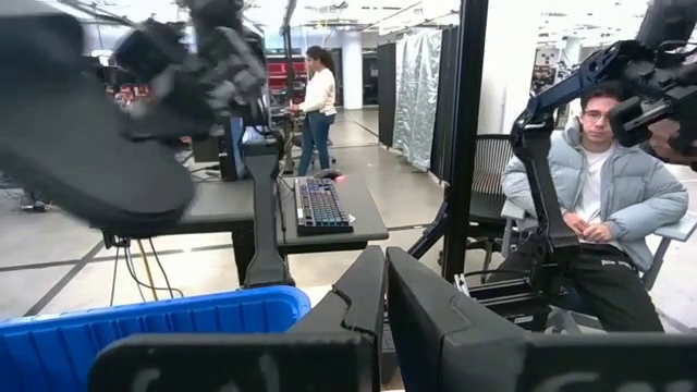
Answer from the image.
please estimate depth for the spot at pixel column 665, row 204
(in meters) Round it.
1.2
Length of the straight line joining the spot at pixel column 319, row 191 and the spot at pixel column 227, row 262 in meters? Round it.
1.5
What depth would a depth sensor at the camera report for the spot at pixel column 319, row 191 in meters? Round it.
1.2
